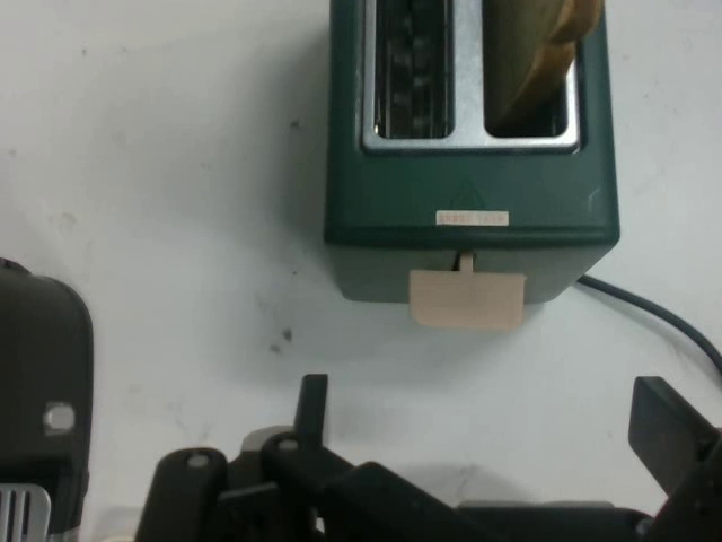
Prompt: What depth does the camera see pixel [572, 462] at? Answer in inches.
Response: 16.7 in

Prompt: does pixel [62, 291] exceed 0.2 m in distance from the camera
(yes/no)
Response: Yes

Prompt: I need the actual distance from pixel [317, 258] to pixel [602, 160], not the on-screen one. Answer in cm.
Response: 21.3 cm

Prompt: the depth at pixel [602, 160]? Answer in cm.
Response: 29.9 cm

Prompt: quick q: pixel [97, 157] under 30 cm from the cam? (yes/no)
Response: No

